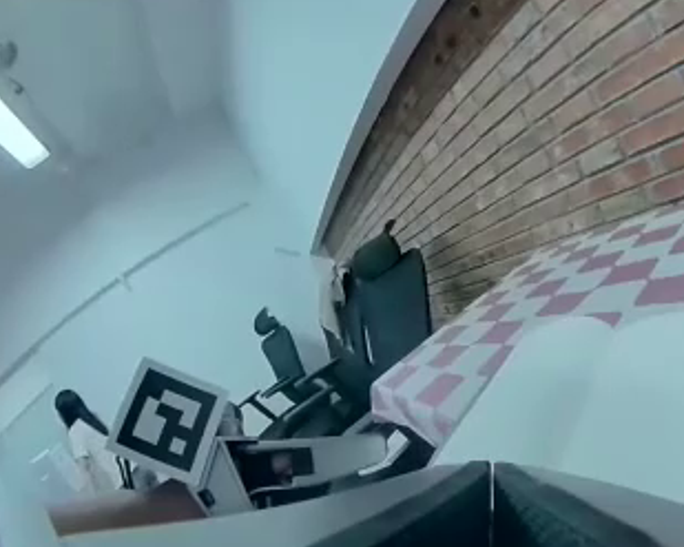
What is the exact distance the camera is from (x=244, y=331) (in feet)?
9.684

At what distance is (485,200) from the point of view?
37.66 inches

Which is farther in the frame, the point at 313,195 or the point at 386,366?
the point at 313,195

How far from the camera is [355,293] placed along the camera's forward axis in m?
1.888

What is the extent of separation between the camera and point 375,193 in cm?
165.3

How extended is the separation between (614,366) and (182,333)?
3115mm

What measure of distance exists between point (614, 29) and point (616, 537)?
738mm

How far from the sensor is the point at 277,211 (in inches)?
125.41

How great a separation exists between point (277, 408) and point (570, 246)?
254.4 centimetres

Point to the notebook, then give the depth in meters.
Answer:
[662, 390], 0.145 meters

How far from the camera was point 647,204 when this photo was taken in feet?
1.566

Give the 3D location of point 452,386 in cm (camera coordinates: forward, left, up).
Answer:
(41.9, -14.0, -15.3)

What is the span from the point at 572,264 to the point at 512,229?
1.320 feet

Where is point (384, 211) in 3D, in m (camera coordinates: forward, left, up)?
(1.654, -0.194, 0.303)

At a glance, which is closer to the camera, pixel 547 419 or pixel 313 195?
pixel 547 419

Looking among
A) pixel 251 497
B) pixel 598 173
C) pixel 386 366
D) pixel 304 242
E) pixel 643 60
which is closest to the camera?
pixel 251 497

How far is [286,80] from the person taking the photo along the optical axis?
1.559m

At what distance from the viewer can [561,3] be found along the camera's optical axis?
46.2 centimetres
